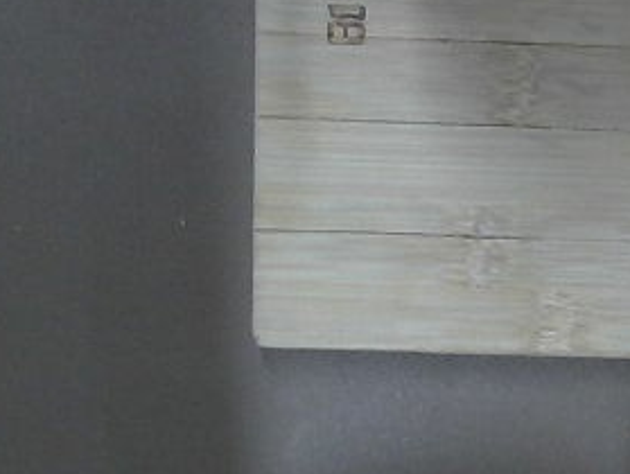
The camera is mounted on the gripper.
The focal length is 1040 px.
Depth reading at the spot at (215, 125)?
approx. 11.9 in

Estimate depth: the spot at (179, 136).
approx. 12.0 in

the depth at the spot at (267, 387)?
approx. 12.4 in

I need the actual distance from the spot at (267, 387) to the spot at (215, 125), not the on-screen one.
approx. 3.1 in

distance from the spot at (432, 73) to the spot at (513, 470)?
approx. 4.8 in

If I'm looking through this camera, how far away is the spot at (434, 244)?
approx. 11.3 in

What depth does the camera see the spot at (432, 73) at?
approx. 11.0 in

Can you tell how far the spot at (513, 470) is from the camera?
approx. 12.3 in

